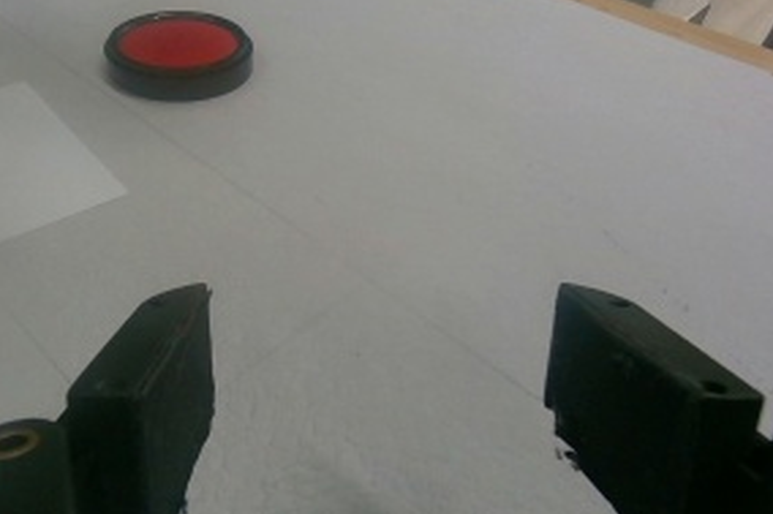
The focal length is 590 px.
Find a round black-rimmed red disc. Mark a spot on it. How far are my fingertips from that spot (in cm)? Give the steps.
Where the fingertips would meet: at (375, 327), depth: about 11.2 cm
Round black-rimmed red disc: at (178, 55), depth: about 27.1 cm
Ahead = object depth - fingertip depth = 27.1 - 11.2 = 15.9 cm
Right of the fingertips: about -7.8 cm
Down from the fingertips: about -11.6 cm
Straight-line distance = sqrt(ahead^2 + right^2 + down^2) = sqrt(15.9^2 + (-7.8)^2 + (-11.6)^2) = 21.2 cm
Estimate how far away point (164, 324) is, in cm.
8.2
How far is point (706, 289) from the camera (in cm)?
20.6
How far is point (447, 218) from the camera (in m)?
0.22
